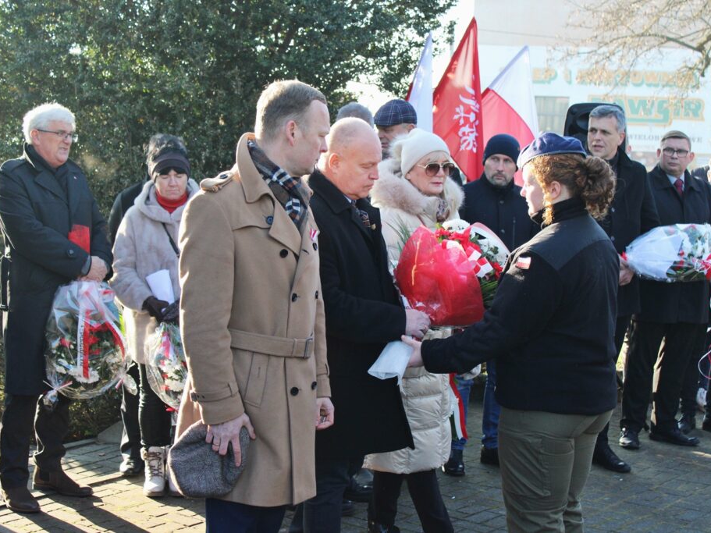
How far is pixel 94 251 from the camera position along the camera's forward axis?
5.25 m

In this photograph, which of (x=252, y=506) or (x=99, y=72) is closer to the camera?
(x=252, y=506)

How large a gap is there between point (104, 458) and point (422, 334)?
333 centimetres

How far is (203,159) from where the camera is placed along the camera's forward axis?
314 inches

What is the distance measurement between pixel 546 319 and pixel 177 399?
2.53 meters

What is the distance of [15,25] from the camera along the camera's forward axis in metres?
8.01

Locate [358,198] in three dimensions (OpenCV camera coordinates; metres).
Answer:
(0.01, -0.30, 3.76)

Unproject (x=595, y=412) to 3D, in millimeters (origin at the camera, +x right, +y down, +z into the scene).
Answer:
(937, 571, 3280)

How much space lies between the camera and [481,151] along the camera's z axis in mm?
8210

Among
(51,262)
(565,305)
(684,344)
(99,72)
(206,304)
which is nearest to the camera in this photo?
(206,304)

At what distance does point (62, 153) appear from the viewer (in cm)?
510

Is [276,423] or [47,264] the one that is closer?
[276,423]

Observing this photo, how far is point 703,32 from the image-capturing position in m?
20.6

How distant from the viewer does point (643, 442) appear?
6.65 m

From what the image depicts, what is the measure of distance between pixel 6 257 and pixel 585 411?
342 centimetres

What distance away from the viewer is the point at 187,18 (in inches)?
312

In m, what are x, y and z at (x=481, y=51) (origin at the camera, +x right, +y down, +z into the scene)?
(8.55, -14.65, 57.13)

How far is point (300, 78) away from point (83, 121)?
2106 millimetres

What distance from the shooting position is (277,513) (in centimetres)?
300

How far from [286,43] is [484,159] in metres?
2.99

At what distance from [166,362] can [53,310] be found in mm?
720

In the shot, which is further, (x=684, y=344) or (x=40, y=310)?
(x=684, y=344)

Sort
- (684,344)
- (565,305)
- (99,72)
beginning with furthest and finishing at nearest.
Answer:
(99,72), (684,344), (565,305)
